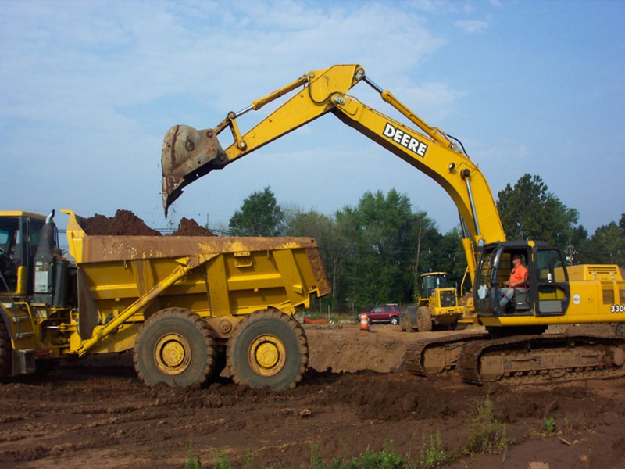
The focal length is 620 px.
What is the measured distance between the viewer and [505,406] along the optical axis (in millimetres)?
8148

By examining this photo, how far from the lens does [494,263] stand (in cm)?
1033

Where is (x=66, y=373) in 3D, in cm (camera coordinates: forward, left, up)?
(1130, 450, -254)

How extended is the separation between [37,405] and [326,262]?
49796 millimetres

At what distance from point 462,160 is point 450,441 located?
606cm

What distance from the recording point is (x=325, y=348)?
675 inches

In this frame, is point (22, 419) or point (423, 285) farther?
point (423, 285)

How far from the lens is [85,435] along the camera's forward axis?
6.66 meters

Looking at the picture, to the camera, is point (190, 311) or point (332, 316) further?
point (332, 316)

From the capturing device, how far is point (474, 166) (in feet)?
36.7

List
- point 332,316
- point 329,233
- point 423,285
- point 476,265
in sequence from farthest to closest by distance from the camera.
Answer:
point 329,233
point 332,316
point 423,285
point 476,265

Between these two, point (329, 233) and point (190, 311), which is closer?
point (190, 311)

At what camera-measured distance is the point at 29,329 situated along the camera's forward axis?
9.47 meters

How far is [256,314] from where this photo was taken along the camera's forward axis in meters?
9.28

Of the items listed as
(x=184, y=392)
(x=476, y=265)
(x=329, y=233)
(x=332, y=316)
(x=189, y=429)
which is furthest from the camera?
(x=329, y=233)

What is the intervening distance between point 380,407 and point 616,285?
18.7 ft

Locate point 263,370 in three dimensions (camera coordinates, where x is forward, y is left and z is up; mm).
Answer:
(9211, 729, -2022)

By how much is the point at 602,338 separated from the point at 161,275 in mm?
7753

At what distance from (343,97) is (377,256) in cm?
5068

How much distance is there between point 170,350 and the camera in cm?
910

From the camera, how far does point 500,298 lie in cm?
1029

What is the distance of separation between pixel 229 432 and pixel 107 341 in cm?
342

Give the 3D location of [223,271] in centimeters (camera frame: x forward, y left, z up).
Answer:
(942, 137, -57)
